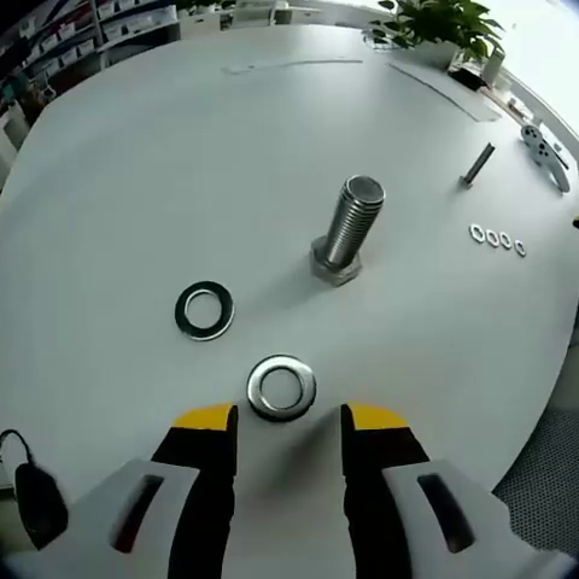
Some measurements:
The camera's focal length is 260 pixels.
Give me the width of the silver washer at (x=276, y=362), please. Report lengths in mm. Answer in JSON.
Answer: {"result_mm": 37}
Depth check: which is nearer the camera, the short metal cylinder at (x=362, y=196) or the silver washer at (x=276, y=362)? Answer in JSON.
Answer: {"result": "short metal cylinder"}
